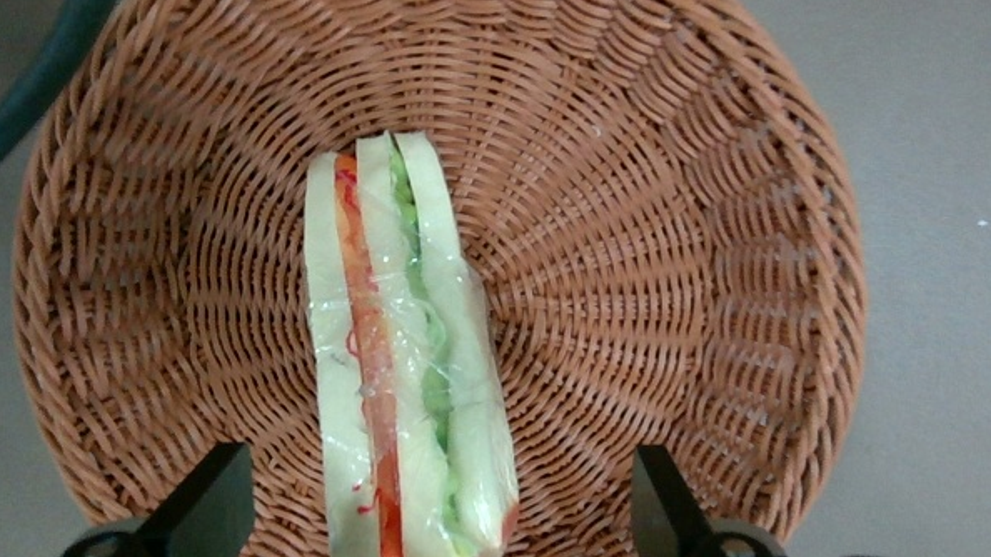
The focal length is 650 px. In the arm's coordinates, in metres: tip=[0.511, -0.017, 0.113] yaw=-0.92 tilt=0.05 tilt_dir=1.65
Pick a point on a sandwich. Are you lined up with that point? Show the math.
Sandwich: at (421, 492)
Spot straight below the gripper: (448, 448)
Error right in the picture ≈ -0.005 m
Error up in the picture ≈ -0.009 m
Picture right, in the arm's axes = (cos(yaw), sin(yaw)) = (cos(-0.92), sin(-0.92)) = (0.606, -0.796)
Picture up, in the arm's axes = (-sin(yaw), cos(yaw)) = (0.796, 0.606)
Move = error right × picture right + error up × picture up = -0.005 × (0.606, -0.796) + (-0.009) × (0.796, 0.606) = (-0.010, -0.001) m
Goal = tip + move = (0.511, -0.017) + (-0.010, -0.001) = (0.501, -0.018) m
Length of the move = √((-0.010)² + (-0.001)²) = 0.010 m
Lined up (within 0.02 m)? 0.010 < 0.02, so yes
